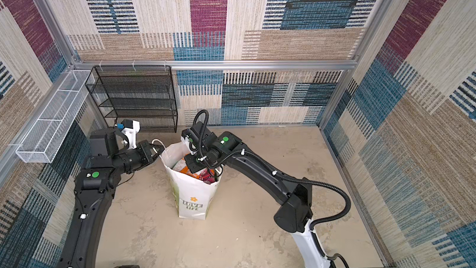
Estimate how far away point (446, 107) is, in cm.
62.0
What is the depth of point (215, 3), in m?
0.804
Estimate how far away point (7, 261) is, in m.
0.632
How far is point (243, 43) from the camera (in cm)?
92.8
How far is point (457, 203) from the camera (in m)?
0.600
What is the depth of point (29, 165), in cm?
71.6
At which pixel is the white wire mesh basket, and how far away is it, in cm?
(42, 143), 71.1 cm
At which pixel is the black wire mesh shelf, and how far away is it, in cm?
(119, 94), 110.6 cm
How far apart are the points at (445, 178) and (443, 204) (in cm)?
7.7
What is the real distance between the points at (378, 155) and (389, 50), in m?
0.387
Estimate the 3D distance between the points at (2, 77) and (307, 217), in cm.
92.5
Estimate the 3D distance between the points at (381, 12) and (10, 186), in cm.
136.4
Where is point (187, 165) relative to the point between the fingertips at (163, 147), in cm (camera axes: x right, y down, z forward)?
7.4, 5.7, 3.3
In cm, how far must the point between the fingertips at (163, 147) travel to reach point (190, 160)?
10.1
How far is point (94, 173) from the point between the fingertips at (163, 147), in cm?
25.3
